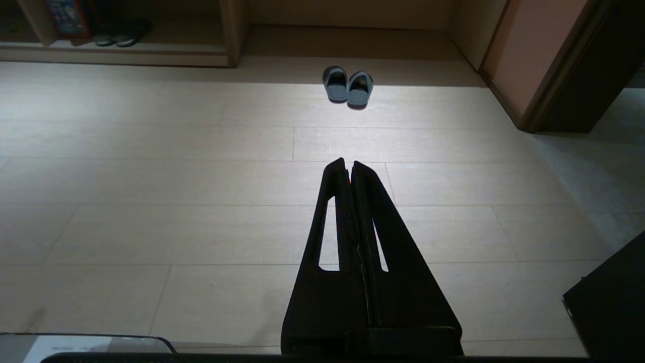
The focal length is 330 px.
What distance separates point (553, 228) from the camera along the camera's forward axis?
0.937 meters

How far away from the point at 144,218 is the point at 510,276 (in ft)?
3.228

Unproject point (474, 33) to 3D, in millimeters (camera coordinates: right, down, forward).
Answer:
(746, -737, 1590)

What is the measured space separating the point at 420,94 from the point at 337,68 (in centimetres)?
38.0

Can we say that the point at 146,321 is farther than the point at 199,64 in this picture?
No

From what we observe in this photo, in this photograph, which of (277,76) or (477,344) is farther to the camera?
(277,76)

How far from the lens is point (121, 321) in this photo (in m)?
0.693

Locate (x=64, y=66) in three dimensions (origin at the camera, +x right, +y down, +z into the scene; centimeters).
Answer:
(-117.0, -52.1, 145.1)

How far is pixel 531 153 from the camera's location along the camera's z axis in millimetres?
1175

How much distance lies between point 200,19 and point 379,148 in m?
1.241

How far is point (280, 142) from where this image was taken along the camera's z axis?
3.800ft

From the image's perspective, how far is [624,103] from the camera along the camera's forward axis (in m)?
1.422

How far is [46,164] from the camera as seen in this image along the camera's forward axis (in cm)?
102.2

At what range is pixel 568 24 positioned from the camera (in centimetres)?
105.2

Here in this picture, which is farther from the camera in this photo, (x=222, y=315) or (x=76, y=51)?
(x=76, y=51)

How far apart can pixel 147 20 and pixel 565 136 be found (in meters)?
1.944

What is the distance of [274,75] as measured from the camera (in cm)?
148.8
